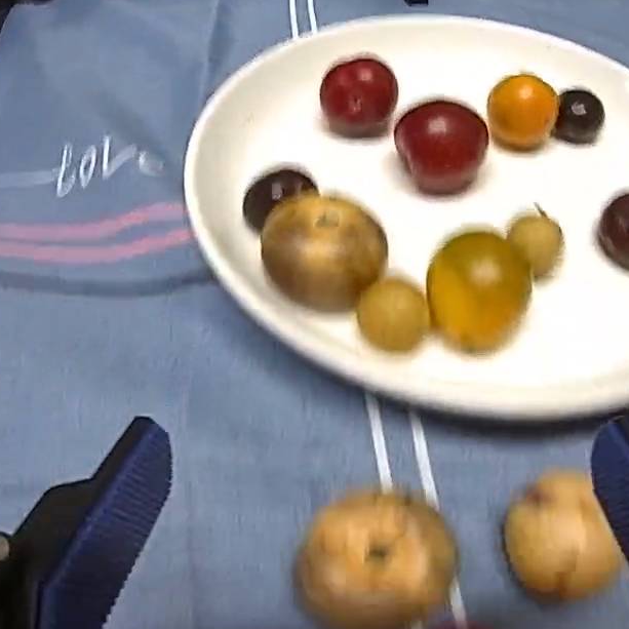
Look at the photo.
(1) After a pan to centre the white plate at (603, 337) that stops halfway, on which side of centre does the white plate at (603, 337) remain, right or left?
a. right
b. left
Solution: a
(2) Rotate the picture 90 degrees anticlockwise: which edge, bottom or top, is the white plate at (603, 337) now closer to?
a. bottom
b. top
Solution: b
